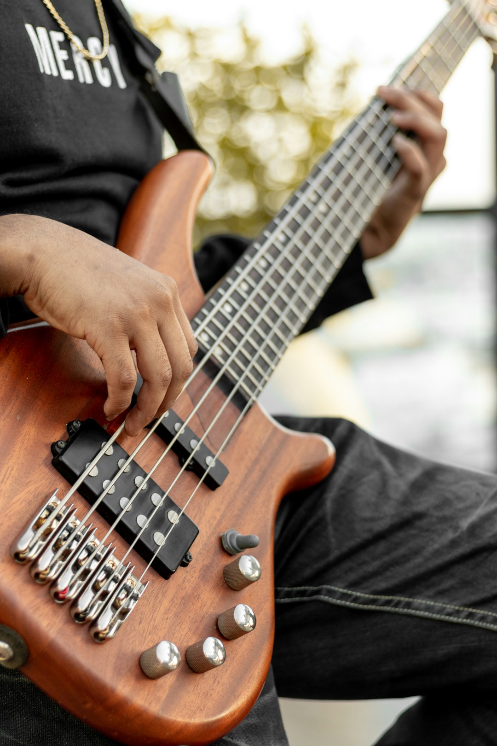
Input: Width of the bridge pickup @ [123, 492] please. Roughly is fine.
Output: A gripper closing on the bridge pickup @ [123, 492] needs an opening of about 37 millimeters.
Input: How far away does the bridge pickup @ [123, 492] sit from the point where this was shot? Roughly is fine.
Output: Measured from the camera, the bridge pickup @ [123, 492] is 586 millimeters away.
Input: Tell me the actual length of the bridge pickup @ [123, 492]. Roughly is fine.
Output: Judging from the image, the bridge pickup @ [123, 492] is about 110 millimeters long.
